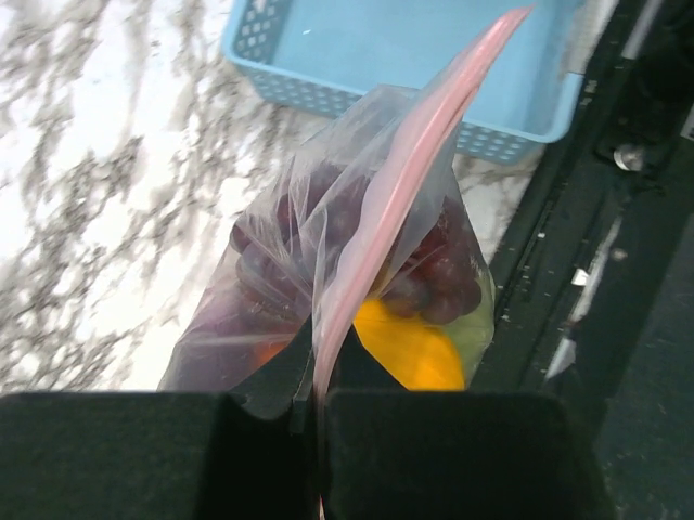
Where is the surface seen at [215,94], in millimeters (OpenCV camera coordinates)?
(-142, -179, 443)

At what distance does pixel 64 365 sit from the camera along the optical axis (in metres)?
0.418

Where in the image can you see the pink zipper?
[418,163]

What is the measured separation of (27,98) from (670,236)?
67.7 centimetres

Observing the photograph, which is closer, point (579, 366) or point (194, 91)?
point (579, 366)

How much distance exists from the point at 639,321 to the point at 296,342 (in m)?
0.412

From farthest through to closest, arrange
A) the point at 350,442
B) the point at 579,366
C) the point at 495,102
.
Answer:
the point at 495,102 → the point at 579,366 → the point at 350,442

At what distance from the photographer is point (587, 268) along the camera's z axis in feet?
1.343

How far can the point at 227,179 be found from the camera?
17.04 inches

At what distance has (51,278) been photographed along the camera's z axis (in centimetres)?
42.8

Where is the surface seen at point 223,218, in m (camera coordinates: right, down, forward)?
(-0.128, -0.047, 0.428)

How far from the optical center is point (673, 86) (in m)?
0.391

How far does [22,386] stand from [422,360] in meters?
0.441

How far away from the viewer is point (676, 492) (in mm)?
383

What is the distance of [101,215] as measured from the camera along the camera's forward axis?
17.08 inches

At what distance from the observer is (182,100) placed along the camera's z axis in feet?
1.457

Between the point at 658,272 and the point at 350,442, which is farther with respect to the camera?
the point at 658,272

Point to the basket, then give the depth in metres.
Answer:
(412, 54), 0.437 metres

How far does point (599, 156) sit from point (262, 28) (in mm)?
353
